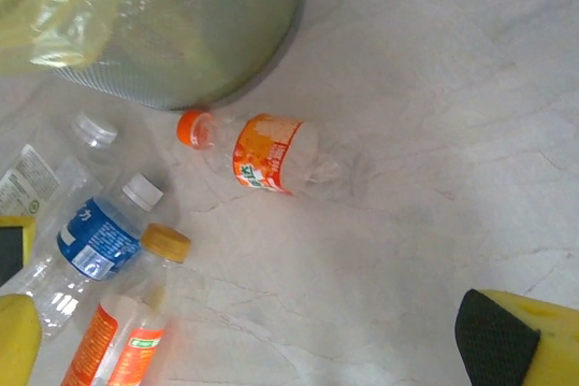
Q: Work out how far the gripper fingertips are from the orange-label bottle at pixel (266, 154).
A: 8.2 inches
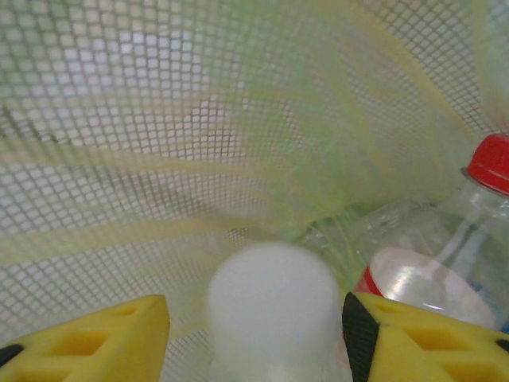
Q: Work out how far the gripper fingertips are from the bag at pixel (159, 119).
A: 2.6 inches
